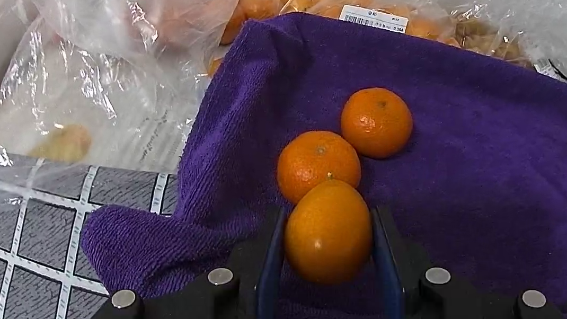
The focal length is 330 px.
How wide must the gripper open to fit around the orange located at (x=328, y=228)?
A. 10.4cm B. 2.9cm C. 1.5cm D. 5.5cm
B
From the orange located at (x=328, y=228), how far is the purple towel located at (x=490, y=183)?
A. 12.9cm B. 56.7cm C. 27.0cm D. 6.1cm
A
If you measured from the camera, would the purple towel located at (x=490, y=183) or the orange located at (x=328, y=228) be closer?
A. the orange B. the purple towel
A
